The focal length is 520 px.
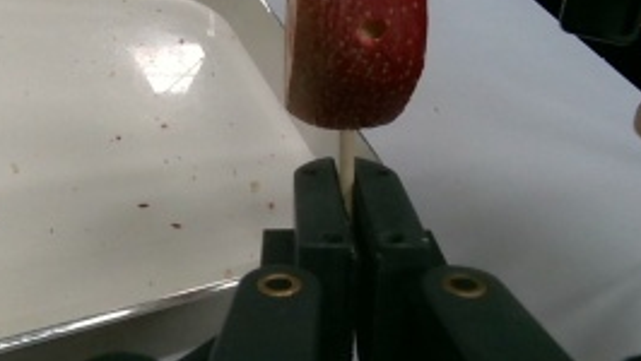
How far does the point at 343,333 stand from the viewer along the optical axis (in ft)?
0.26

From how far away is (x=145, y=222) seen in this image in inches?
5.38

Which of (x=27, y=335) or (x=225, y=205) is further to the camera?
(x=225, y=205)

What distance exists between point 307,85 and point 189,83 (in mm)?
112

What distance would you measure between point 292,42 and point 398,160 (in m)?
0.14

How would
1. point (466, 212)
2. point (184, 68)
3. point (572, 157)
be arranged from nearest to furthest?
point (184, 68) < point (466, 212) < point (572, 157)

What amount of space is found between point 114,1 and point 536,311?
0.19m

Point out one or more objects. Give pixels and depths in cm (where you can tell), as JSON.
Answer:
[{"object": "thin wooden skewer", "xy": [345, 157]}, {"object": "shallow white tray", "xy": [18, 184], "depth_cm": 12.7}]

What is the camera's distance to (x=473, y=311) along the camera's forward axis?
0.07 meters

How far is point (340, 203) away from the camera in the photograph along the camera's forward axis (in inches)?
3.45

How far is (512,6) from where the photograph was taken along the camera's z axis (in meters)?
0.42

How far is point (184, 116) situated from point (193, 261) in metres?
0.06

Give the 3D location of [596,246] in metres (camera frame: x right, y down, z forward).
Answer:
(0.118, 0.028, 0.232)

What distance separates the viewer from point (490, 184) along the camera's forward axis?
230mm

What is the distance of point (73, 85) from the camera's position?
0.516 feet

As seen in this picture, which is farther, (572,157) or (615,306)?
(572,157)

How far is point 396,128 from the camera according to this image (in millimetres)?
227

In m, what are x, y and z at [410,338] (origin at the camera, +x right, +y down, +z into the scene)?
(0.013, 0.022, 0.075)
